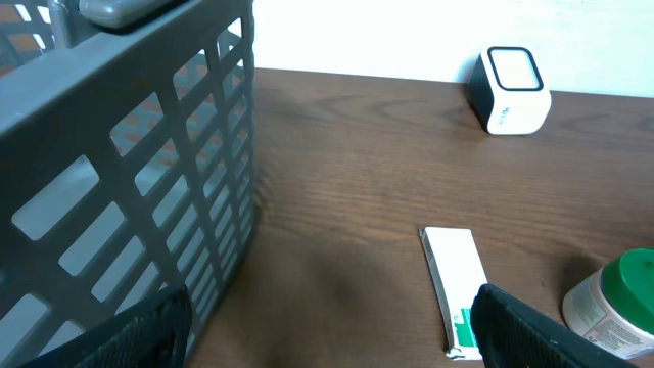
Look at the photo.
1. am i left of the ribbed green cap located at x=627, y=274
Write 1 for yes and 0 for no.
1
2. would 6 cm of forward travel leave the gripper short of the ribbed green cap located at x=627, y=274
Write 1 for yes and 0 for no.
1
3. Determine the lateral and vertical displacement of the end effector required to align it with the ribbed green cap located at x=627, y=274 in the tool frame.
right by 23.3 cm, down by 10.3 cm
